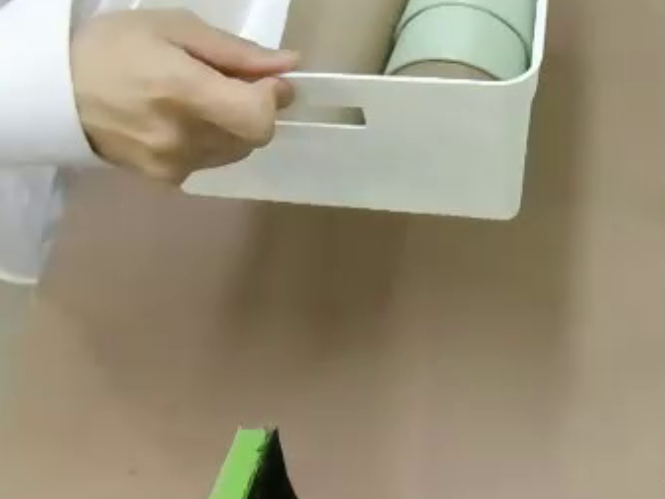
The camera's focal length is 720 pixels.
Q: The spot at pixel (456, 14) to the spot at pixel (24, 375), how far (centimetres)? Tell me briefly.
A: That's roughly 50.3 cm.
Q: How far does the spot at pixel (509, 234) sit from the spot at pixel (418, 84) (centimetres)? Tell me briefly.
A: The distance is about 29.7 cm.
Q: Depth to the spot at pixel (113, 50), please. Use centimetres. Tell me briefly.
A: Around 32.7 cm.
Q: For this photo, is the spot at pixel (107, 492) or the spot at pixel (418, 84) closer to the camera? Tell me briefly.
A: Going with the spot at pixel (418, 84).
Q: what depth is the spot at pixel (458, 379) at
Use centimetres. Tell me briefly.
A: Maybe 53.9 cm.
